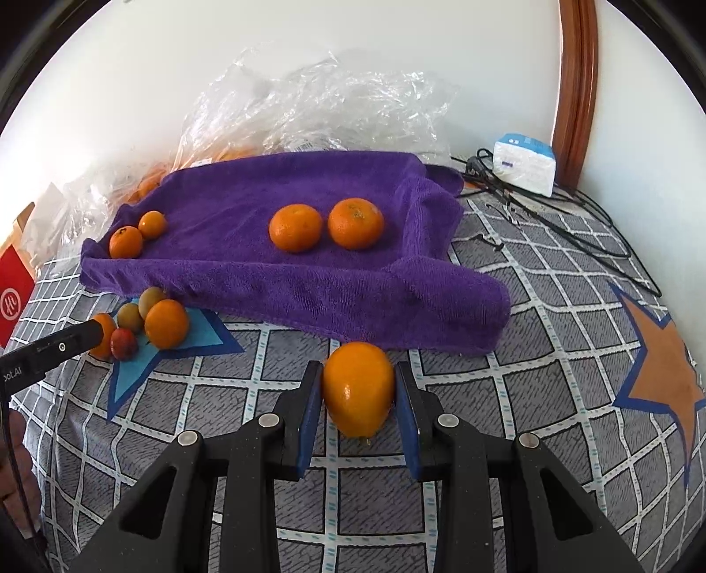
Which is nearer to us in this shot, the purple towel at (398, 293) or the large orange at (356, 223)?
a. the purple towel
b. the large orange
a

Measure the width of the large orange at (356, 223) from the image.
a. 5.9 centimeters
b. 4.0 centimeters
b

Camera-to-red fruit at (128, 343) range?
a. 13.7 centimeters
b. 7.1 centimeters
a

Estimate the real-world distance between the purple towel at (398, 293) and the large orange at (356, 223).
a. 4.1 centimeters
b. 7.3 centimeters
b

